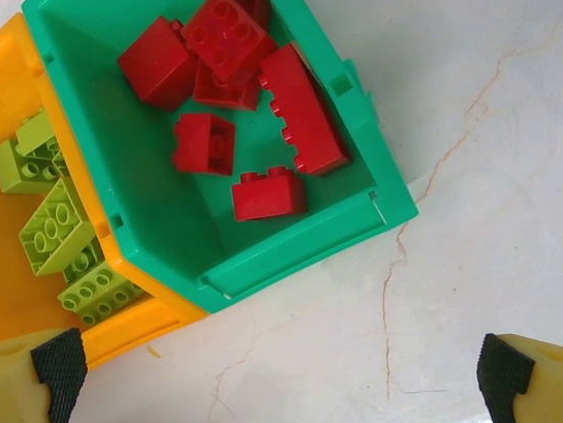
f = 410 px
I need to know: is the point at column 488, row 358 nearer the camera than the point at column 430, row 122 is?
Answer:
yep
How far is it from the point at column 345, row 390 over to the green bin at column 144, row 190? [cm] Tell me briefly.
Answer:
Straight line: 15.5 centimeters.
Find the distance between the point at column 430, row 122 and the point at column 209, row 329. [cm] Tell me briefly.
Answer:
It comes to 17.9 centimeters.
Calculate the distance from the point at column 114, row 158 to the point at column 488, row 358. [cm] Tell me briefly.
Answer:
I get 17.2 centimeters.
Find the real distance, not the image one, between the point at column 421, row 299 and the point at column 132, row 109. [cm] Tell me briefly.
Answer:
About 19.0 centimeters, straight-line.
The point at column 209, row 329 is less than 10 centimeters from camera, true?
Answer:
nope
